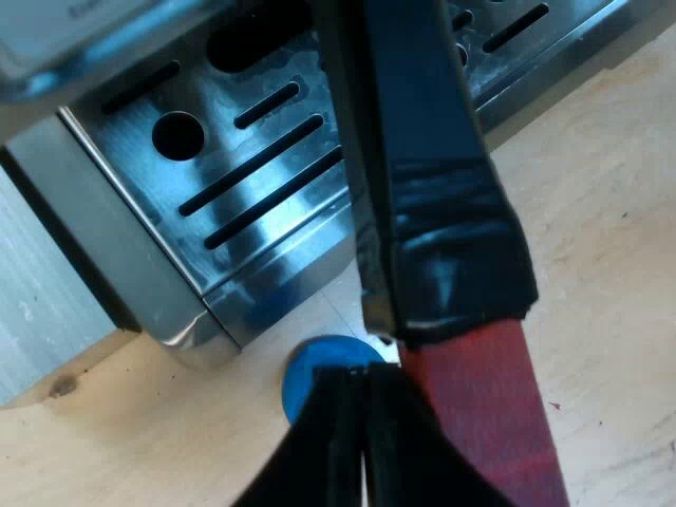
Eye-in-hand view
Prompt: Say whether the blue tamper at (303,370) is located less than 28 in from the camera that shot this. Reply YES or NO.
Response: YES

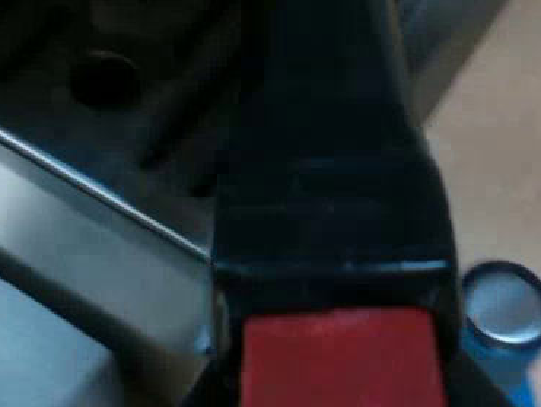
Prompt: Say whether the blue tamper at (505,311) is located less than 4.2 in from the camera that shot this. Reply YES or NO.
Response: NO

